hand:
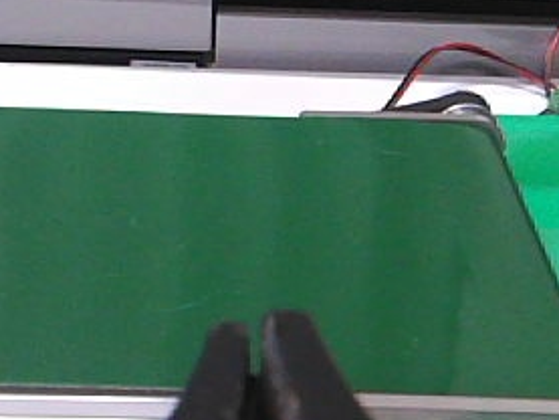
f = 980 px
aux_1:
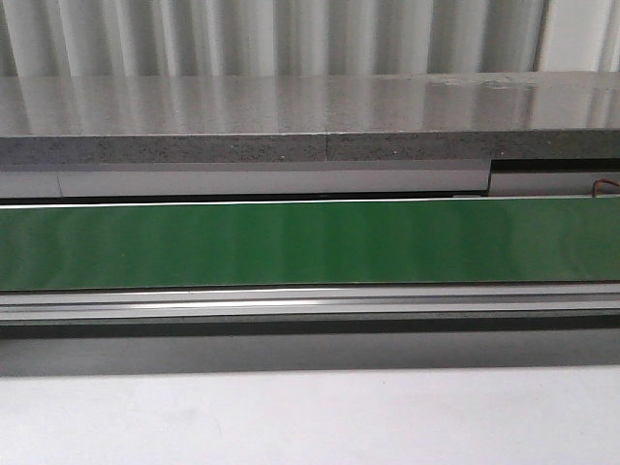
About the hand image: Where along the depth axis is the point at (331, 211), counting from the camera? 32.2 centimetres
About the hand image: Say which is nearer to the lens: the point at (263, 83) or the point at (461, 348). the point at (461, 348)
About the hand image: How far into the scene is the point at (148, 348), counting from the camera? 26.7 centimetres
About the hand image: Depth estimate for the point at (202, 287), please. 28.8 centimetres
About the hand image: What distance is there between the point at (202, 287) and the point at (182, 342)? 2.3 centimetres
